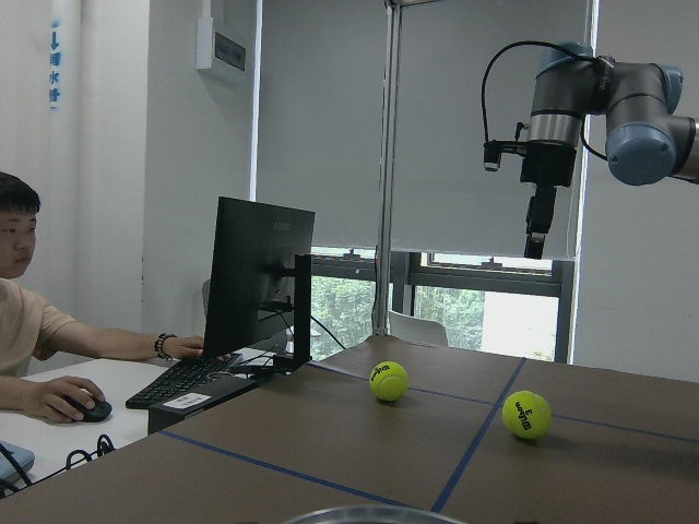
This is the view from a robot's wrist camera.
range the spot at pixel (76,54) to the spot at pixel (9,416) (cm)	170
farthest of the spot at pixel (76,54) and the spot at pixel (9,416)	spot at pixel (76,54)
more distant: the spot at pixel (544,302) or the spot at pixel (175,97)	spot at pixel (544,302)
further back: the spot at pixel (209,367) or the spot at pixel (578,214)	spot at pixel (578,214)
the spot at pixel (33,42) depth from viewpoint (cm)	205
